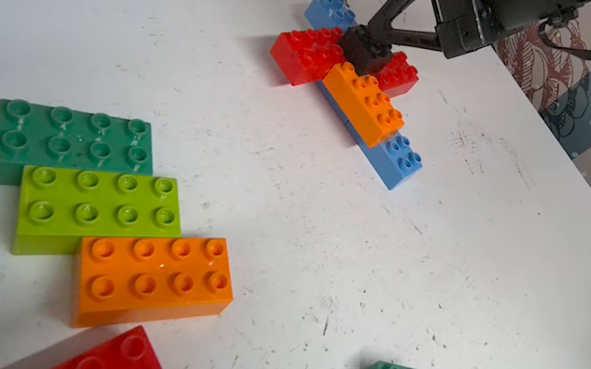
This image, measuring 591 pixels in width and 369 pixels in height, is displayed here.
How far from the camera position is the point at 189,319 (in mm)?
241

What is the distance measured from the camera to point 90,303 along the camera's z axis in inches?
8.15

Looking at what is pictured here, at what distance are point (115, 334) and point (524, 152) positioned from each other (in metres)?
0.47

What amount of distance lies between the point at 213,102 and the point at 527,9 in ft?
0.69

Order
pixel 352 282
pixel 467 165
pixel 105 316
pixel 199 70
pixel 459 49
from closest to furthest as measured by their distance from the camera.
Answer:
pixel 105 316, pixel 459 49, pixel 352 282, pixel 199 70, pixel 467 165

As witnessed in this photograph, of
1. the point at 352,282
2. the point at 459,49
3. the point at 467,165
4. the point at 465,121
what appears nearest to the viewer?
the point at 459,49

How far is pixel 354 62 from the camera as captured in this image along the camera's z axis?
0.35m

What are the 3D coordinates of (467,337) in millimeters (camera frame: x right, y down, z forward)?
(128, 106, 322)

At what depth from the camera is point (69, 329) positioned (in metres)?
0.22

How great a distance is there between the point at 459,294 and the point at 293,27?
0.26m

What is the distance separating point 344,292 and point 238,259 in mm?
71

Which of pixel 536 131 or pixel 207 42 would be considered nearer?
pixel 207 42

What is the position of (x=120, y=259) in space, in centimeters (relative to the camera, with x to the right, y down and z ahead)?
(-7.4, 3.0, 22.1)

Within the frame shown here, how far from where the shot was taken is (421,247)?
345mm

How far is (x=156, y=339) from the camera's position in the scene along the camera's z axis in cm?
23.0

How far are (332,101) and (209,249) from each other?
0.19 m

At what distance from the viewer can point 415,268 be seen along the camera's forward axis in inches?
13.03

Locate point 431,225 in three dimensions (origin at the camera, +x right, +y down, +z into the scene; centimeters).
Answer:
(11.4, 3.2, 36.4)

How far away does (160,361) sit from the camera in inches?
8.89

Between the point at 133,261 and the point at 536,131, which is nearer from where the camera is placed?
the point at 133,261

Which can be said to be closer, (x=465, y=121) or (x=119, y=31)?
(x=119, y=31)

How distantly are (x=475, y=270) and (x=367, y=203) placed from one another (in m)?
0.11

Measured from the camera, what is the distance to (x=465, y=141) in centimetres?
46.1
